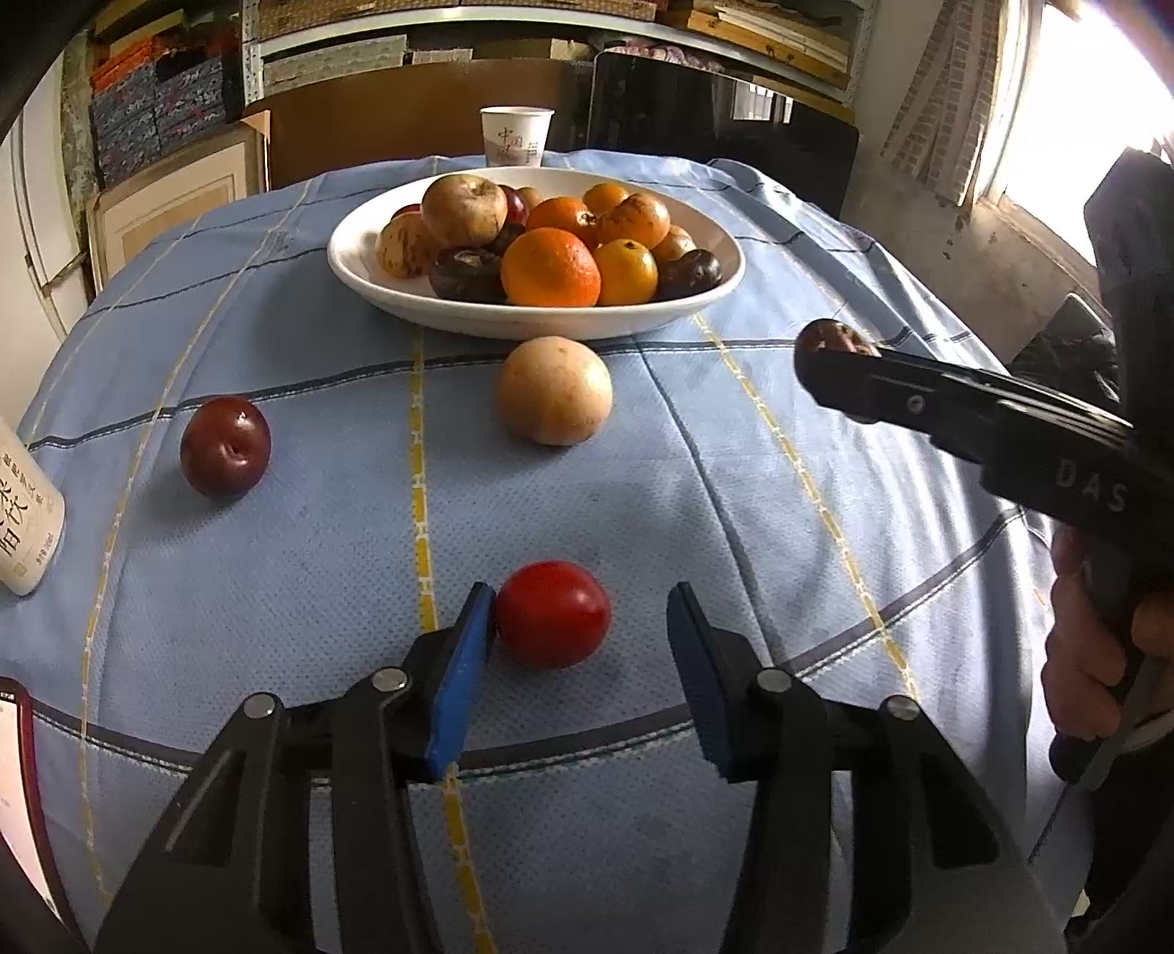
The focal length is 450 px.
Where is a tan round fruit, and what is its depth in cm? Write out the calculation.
Location: (552, 382)
Endpoints: (496, 391), (612, 391)
Apparent span = 612 − 496 = 116 px
Actual span ≈ 4.3 cm
Depth = focal length × actual span ÷ apparent span = 450 × 4.3 ÷ 116 = 16.7 cm
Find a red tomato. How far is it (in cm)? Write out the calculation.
Location: (552, 607)
Endpoints: (496, 614), (610, 614)
Apparent span = 610 − 496 = 114 px
Actual span ≈ 3.0 cm
Depth = focal length × actual span ÷ apparent span = 450 × 3.0 ÷ 114 = 11.8 cm
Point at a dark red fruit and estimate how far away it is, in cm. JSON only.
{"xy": [226, 445], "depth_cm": 12.6}
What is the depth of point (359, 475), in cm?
15.6
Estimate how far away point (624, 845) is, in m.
0.09
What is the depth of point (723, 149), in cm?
102.4
